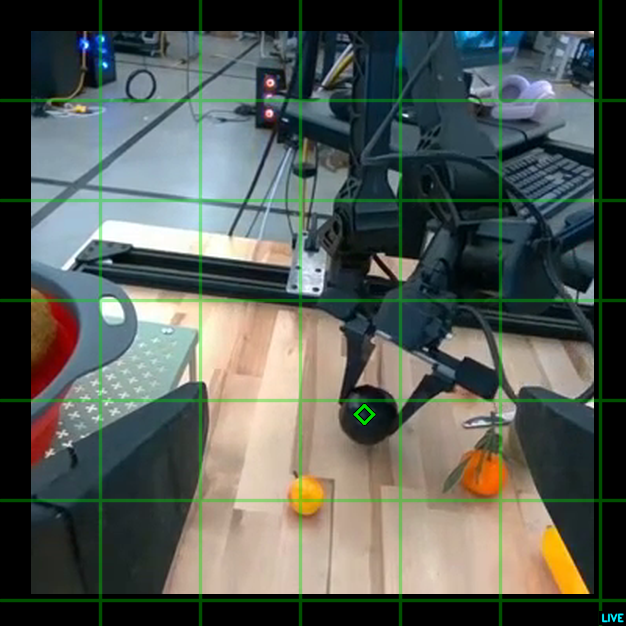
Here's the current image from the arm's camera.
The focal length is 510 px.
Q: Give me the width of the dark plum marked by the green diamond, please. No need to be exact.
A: Probably around 6 cm.
